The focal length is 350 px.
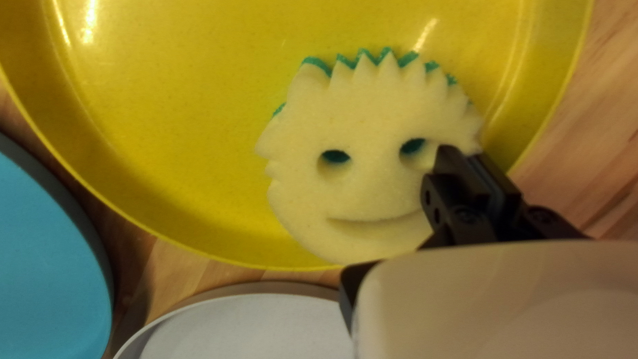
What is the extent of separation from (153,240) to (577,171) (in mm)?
256

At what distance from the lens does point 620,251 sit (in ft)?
0.25

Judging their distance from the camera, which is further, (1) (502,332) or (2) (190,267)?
(2) (190,267)

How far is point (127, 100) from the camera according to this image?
0.18m

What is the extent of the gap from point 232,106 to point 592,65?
182 mm

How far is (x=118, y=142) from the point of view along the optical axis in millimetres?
187

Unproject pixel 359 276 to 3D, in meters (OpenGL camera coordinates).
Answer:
(0.012, -0.027, -0.099)

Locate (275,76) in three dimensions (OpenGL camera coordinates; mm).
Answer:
(-20, 50, -174)

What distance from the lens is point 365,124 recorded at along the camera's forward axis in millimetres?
147

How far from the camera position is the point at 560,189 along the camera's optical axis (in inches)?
8.13

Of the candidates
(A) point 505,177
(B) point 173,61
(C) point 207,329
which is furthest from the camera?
(C) point 207,329

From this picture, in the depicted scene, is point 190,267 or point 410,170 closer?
point 410,170

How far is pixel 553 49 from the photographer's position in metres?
0.16

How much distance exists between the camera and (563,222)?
0.11m

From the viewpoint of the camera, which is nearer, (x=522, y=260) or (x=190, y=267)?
(x=522, y=260)

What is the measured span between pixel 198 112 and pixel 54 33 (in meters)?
0.07

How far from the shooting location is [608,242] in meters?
0.08

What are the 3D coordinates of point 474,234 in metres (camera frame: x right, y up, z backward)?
(0.046, -0.017, -0.103)

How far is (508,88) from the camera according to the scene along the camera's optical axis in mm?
175

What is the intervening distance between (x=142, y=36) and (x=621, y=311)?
0.19 m

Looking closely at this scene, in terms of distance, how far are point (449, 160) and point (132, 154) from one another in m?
0.16

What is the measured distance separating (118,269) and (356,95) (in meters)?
0.19

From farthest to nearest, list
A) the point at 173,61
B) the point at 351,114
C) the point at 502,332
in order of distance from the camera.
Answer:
1. the point at 173,61
2. the point at 351,114
3. the point at 502,332
